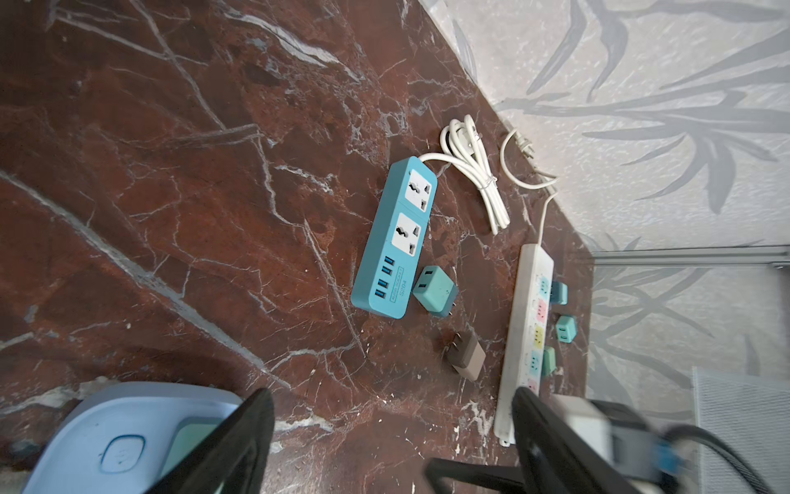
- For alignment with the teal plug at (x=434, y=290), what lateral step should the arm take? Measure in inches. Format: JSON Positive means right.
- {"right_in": 2.0}
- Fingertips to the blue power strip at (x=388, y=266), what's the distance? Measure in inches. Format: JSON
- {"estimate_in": 7.1}
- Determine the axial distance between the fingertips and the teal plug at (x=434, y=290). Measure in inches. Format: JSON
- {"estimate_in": 8.0}
